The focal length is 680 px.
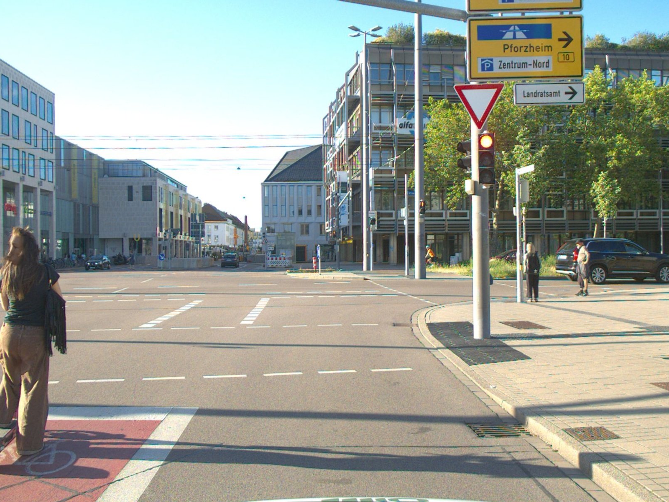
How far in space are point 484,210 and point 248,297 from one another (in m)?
51.1

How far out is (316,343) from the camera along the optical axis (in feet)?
35.2

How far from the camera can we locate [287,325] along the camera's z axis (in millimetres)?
13141

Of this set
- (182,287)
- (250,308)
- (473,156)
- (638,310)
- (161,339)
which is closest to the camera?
(161,339)

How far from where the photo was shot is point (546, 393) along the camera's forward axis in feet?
22.9

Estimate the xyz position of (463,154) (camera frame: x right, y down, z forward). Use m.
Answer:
(11.82, -8.42, 61.62)

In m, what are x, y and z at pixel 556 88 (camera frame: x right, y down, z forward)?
(3.64, -2.54, 11.04)

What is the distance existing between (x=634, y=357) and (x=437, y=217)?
58.1m

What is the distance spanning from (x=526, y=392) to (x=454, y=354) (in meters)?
2.68

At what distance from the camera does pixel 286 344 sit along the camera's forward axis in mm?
10542

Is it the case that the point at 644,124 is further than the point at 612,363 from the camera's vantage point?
Yes

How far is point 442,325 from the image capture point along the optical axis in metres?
13.3

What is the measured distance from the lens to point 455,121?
5584 centimetres

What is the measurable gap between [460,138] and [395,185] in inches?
337

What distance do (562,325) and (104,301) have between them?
40.7 ft

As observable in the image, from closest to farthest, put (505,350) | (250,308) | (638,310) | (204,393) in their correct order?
(204,393) → (505,350) → (638,310) → (250,308)

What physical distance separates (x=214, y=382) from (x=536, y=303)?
12.0 m

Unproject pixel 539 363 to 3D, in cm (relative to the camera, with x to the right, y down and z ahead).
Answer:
(262, 137, 864)

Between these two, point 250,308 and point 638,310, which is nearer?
point 638,310

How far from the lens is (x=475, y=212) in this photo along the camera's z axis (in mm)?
67946

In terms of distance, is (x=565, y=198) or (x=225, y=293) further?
(x=565, y=198)

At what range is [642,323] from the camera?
12.7m

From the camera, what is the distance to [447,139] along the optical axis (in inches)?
2364
